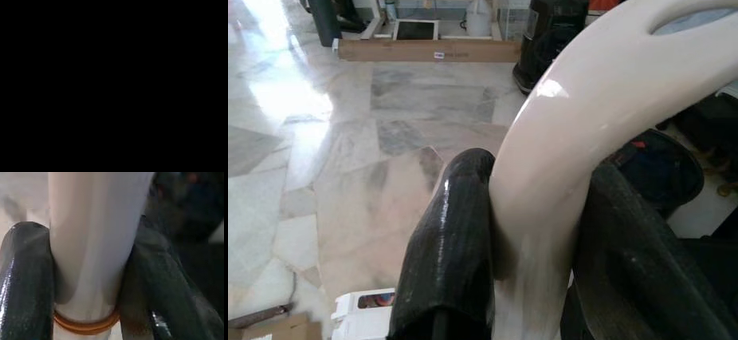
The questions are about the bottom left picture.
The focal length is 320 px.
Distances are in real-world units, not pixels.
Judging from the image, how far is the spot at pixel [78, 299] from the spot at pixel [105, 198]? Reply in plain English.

The segment joining the spot at pixel [78, 299] and the spot at pixel [105, 198] has a length of 34 millimeters.

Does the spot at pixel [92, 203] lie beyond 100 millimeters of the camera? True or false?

False.

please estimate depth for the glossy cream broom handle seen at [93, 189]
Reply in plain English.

The glossy cream broom handle seen at [93, 189] lies at roughly 61 millimeters from the camera.

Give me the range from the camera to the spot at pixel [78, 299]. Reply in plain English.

The spot at pixel [78, 299] sits 87 millimeters from the camera.

